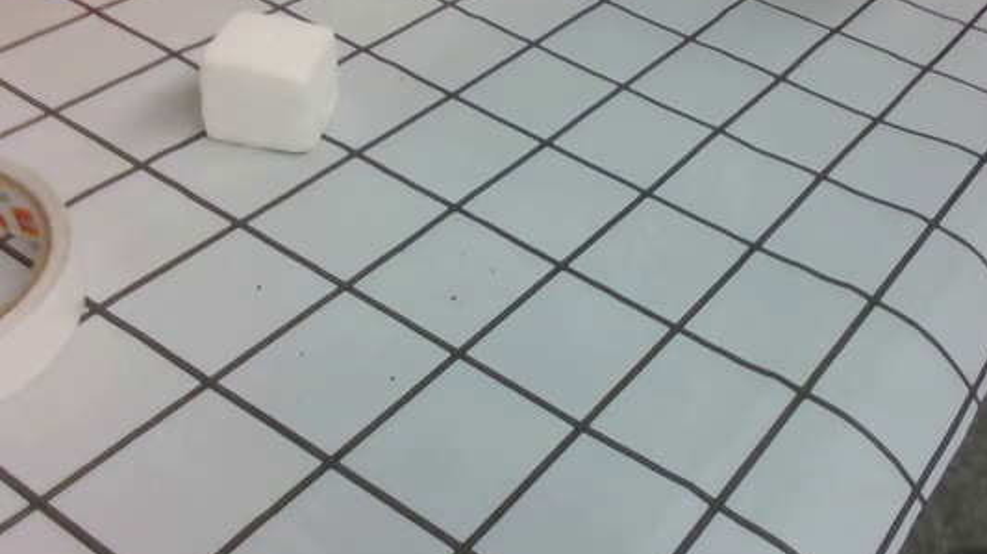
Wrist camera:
The estimated width of the white cube at pixel (269, 80) is 5 centimeters.
